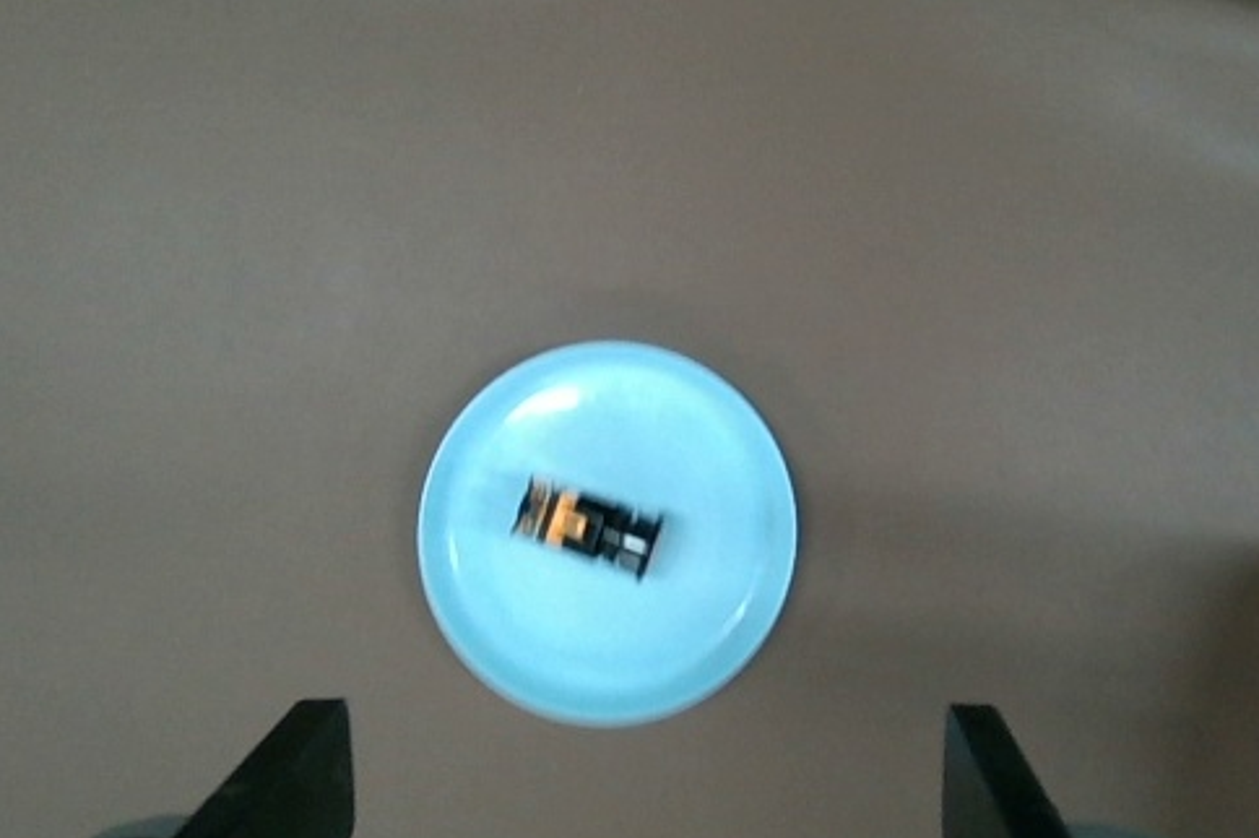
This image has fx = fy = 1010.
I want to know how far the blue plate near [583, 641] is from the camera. 50.8 centimetres.
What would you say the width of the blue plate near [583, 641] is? 18.6 centimetres.
